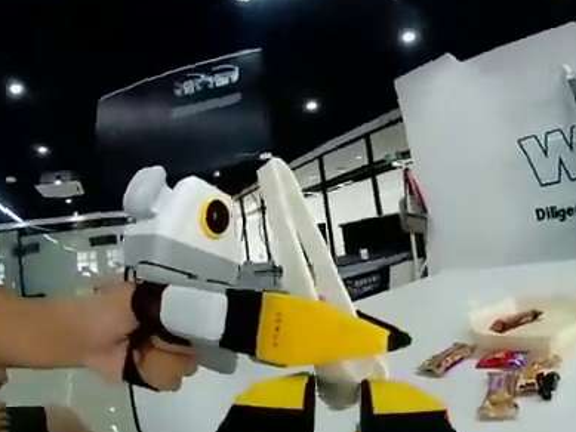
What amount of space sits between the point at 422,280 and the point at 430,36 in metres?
2.595

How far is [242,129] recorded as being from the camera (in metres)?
0.827

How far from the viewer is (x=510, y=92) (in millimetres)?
2060

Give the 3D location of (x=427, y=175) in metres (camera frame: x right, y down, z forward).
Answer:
(1.290, -0.398, 2.708)

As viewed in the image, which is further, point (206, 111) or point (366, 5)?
point (366, 5)

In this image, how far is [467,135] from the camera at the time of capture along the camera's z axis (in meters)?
2.404

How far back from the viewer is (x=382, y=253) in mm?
2756

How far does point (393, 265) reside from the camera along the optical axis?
8.298 feet

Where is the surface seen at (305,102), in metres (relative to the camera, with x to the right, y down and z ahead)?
(0.196, -1.441, 3.792)

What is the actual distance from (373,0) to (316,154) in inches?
107.38

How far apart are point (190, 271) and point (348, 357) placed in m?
0.111

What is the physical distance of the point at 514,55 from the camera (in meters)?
1.959

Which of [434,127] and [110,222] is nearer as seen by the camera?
[434,127]

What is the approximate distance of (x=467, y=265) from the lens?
2.407 metres

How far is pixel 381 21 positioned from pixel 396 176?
1.880 meters

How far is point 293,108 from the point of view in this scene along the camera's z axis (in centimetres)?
396.3

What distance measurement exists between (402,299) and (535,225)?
2060 millimetres

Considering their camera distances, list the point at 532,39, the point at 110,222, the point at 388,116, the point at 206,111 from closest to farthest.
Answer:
the point at 206,111, the point at 532,39, the point at 388,116, the point at 110,222

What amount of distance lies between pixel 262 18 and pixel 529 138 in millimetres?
2475

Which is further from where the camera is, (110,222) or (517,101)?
(110,222)

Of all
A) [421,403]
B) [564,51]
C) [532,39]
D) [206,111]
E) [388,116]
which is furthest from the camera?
[388,116]

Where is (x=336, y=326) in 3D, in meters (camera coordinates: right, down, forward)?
(0.016, 0.038, 0.101)

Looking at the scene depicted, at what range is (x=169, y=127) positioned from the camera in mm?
853
